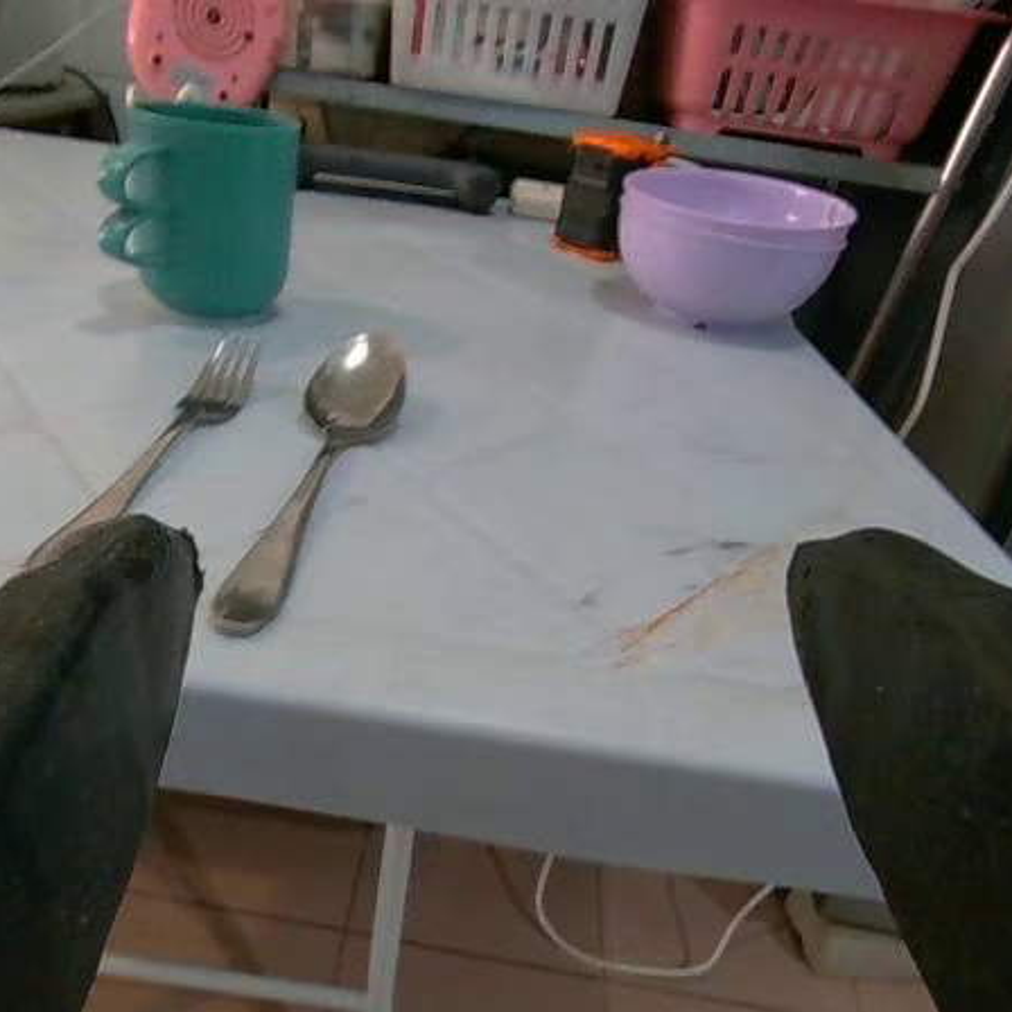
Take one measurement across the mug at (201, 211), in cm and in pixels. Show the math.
True span ≈ 8.0 cm
Edge pixels: (113, 203), (289, 219)
Apparent span = sqrt((289 - 113)^2 + (219 - 203)^2) = 177 px
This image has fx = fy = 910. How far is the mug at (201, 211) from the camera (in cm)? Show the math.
Distance from the camera = focal length * true span / apparent span = 910 * 8.0 / 177 = 41.1 cm
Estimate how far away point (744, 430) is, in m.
0.42
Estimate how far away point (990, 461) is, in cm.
76.2
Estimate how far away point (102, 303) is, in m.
0.45
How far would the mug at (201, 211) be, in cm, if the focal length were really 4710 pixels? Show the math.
Distance from the camera = focal length * true span / apparent span = 4710 * 8.0 / 177 = 212.9 cm
